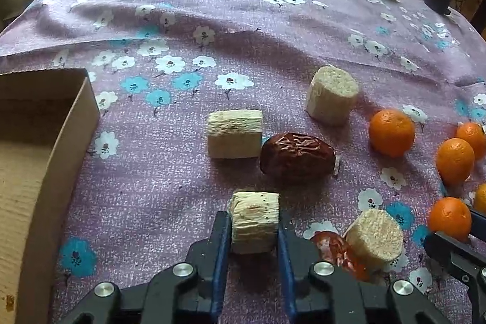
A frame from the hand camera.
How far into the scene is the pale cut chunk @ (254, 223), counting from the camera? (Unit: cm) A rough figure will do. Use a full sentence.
Measured from the camera, the pale cut chunk @ (254, 223) is 11 cm away.
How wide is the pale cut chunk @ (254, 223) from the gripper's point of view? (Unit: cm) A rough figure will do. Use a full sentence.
The span of the pale cut chunk @ (254, 223) from edge to edge is 2 cm.
